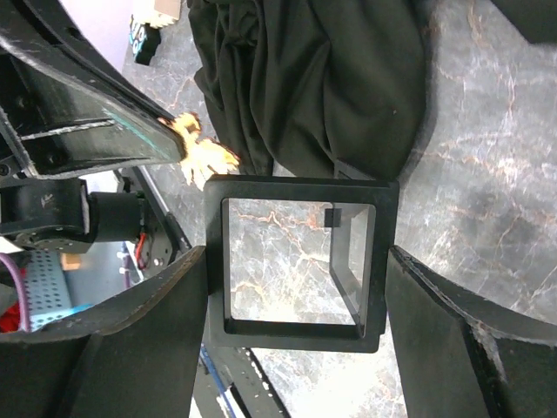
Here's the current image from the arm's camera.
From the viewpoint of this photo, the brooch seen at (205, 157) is 18 centimeters away.
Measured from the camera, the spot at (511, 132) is 17 centimeters away.
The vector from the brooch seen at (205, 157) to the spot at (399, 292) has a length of 11 centimeters.
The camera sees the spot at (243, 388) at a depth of 34 centimeters.
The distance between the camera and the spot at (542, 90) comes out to 16 centimeters.
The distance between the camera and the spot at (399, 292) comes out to 12 centimeters.
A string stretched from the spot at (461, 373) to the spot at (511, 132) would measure 14 centimeters.
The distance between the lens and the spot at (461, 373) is 7 centimeters.
